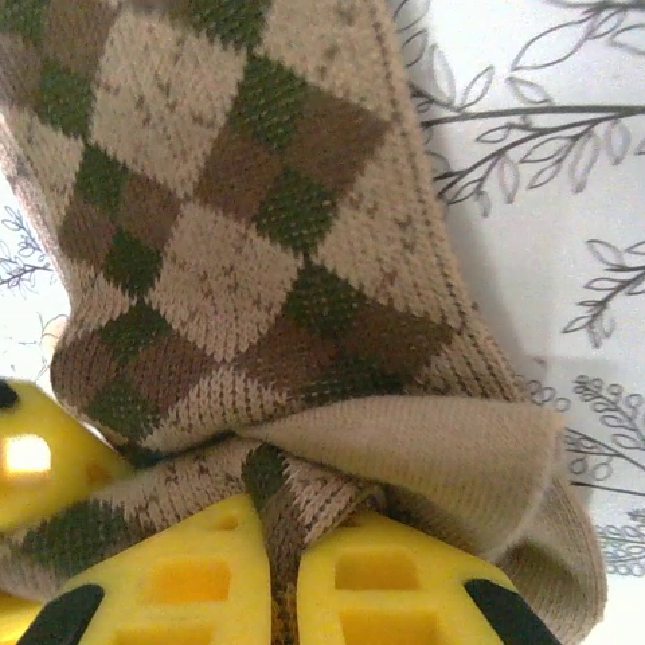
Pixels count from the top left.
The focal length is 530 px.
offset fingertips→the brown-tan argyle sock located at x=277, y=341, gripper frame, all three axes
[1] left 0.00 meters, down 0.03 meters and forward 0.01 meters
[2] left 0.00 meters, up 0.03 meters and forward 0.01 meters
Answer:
2
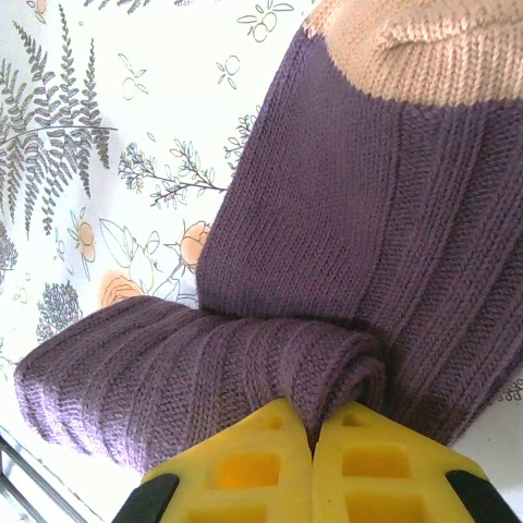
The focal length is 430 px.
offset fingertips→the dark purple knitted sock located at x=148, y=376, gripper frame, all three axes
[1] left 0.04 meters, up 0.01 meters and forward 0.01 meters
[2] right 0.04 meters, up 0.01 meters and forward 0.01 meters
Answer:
1
